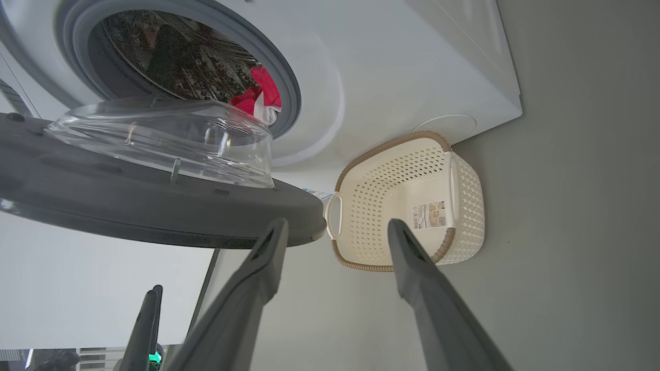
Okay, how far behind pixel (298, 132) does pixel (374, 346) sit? 3.8 in.
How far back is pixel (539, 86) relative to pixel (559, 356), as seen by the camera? 3.2 in.
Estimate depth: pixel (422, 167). 21.2 in.
